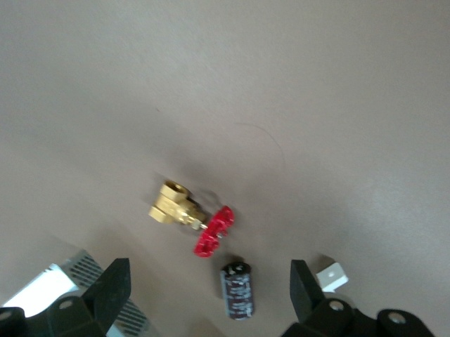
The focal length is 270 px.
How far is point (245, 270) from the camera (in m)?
0.263
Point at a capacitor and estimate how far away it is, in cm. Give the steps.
Location: (235, 274)
Endpoints: (235, 262), (239, 319)
Span in pixels = sqrt((239 - 235)^2 + (319 - 262)^2) = 57 px
Real span ≈ 5.3 cm
Depth = focal length * real span / span in pixels = 270 * 5.3 / 57 = 25.1 cm
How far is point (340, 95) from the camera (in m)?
0.247
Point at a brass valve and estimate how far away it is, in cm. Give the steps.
Location: (172, 207)
Endpoints: (158, 197), (204, 220)
Span in pixels = sqrt((204 - 158)^2 + (220 - 197)^2) = 51 px
Real span ≈ 4.8 cm
Depth = focal length * real span / span in pixels = 270 * 4.8 / 51 = 25.4 cm
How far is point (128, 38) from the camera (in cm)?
24.6
